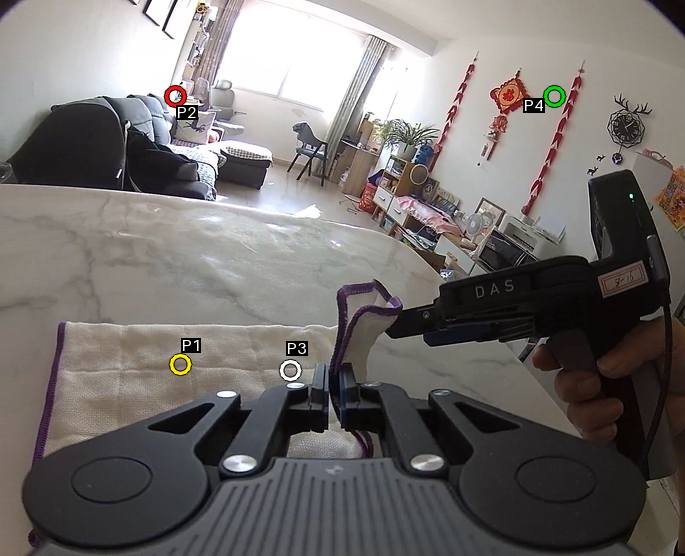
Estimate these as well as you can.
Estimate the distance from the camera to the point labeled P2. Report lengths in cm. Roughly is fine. 288
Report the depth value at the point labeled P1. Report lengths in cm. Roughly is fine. 19
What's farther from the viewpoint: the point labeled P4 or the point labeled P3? point labeled P4
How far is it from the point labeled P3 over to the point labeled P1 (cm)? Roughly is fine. 8
